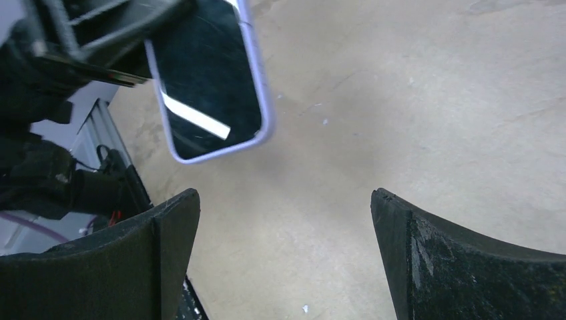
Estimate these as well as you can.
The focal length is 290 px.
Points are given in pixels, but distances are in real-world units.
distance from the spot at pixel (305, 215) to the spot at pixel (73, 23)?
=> ~21.8 centimetres
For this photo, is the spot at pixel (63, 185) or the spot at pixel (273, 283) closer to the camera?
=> the spot at pixel (273, 283)
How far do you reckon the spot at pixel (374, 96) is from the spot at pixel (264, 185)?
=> ~13.6 centimetres
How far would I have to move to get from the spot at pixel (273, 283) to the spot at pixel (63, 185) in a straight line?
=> ~29.3 centimetres
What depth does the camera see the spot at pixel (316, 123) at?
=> ~28.0 centimetres
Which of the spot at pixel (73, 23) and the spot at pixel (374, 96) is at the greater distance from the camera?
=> the spot at pixel (374, 96)
